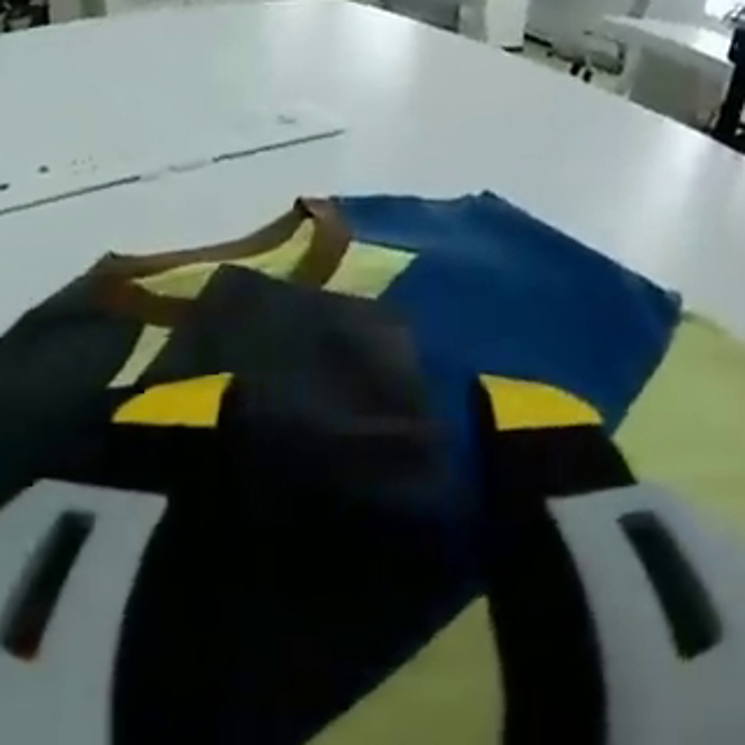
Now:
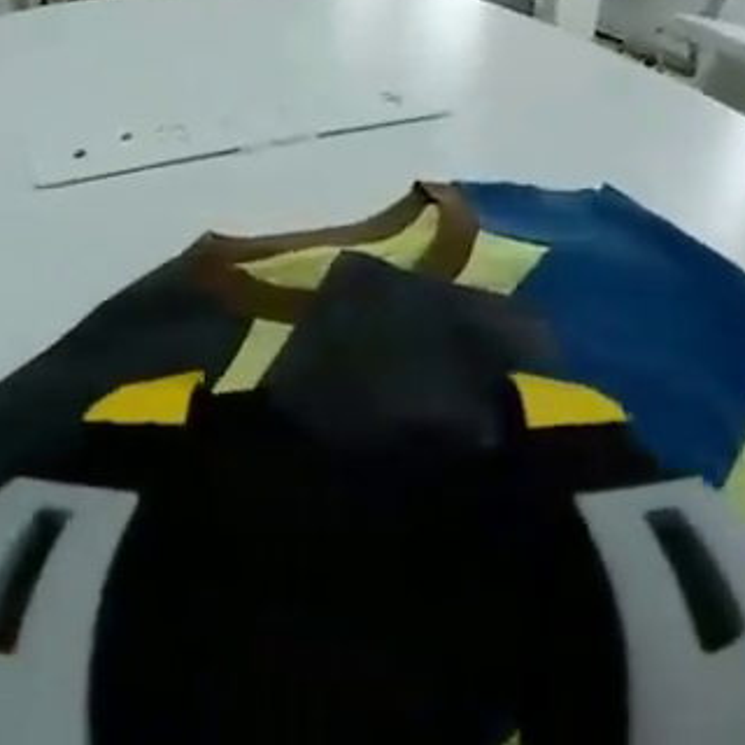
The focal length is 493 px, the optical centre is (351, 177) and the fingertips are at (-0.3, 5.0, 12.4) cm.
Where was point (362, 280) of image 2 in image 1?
[238, 290]
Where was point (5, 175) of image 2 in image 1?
out of view
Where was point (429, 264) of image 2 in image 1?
[302, 273]
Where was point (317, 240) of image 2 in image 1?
[202, 257]
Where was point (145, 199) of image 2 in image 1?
[57, 225]
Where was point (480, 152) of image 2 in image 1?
[380, 168]
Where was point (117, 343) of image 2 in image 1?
[35, 350]
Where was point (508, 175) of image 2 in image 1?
[390, 188]
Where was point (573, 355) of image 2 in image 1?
[429, 359]
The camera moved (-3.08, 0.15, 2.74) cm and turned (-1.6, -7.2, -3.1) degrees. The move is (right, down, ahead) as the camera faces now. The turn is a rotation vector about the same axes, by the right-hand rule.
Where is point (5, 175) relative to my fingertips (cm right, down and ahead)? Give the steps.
Same point in image 1: out of view, so can't triangulate
Depth ≈ 24.7 cm
Right of the camera ≈ -21.1 cm
Down from the camera ≈ -0.1 cm
From the fingertips = (right, down, depth) - fingertips = (-21.1, -0.1, 24.7) - (-0.3, 5.0, 12.4) = (-20.8, -5.1, 12.3) cm
Between the fingers? no
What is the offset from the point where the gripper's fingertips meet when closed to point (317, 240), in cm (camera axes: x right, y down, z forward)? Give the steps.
Same point in image 1: (202, 257)
Lens distortion: too large to triangulate
Depth ≈ 21.9 cm
Right of the camera = (x - centre x) × depth / focal length = (317 - 351) × 21.9 / 493 = -1.5 cm
Down from the camera = (y - centre y) × depth / focal length = (240 - 177) × 21.9 / 493 = 2.8 cm
From the fingertips = (right, down, depth) - fingertips = (-1.5, 2.8, 21.9) - (-0.3, 5.0, 12.4) = (-1.2, -2.2, 9.5) cm
Between the fingers? no
